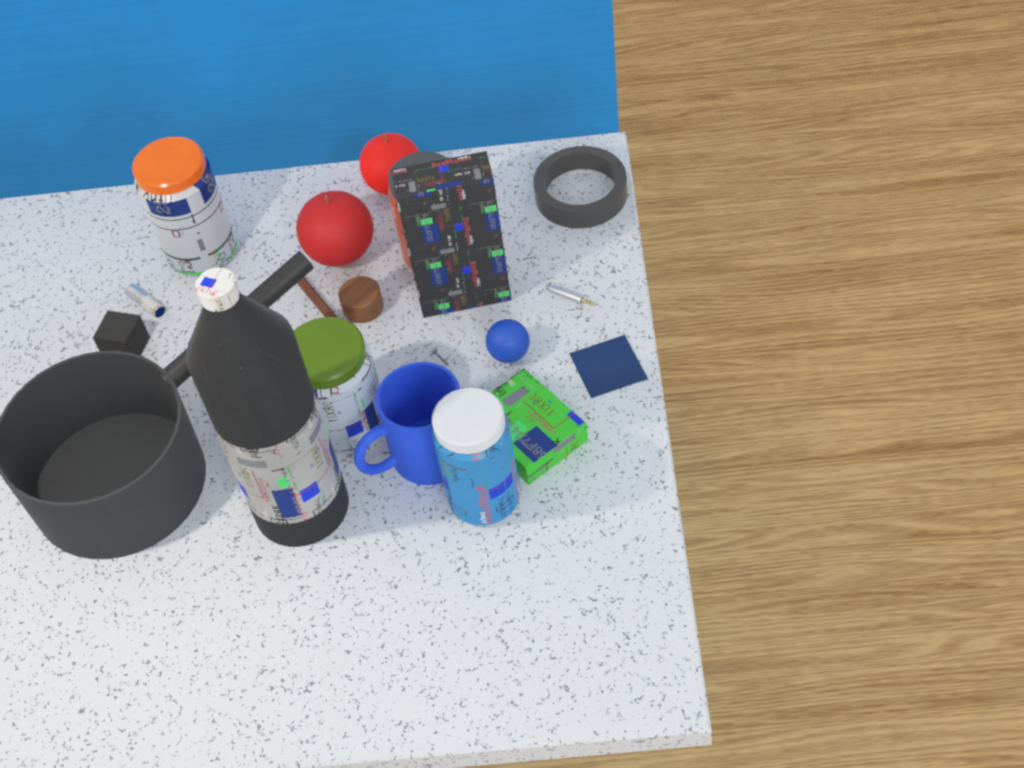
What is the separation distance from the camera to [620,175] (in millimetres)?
1535

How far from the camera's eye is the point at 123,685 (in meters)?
1.255

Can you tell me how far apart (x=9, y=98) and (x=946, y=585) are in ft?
4.769

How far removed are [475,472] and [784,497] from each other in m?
1.092

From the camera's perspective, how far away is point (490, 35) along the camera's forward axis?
1857 millimetres

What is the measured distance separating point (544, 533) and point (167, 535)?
0.346 metres

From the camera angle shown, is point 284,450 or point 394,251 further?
point 394,251

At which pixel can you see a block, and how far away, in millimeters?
(121, 333), 1452 millimeters

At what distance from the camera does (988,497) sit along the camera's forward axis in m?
2.202

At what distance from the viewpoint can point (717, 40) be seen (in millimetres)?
2887

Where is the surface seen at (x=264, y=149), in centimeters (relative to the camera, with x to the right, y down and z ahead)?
(-33.5, -31.8, 199.0)

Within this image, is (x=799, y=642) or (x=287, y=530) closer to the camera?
(x=287, y=530)

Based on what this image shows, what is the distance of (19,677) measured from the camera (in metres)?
1.270

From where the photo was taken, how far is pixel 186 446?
4.337ft

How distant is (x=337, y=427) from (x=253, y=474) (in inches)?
5.16

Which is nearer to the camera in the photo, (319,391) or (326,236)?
(319,391)

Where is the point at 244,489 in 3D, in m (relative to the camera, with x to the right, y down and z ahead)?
(-0.232, 0.091, 1.271)

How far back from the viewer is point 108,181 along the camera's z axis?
202.2 centimetres
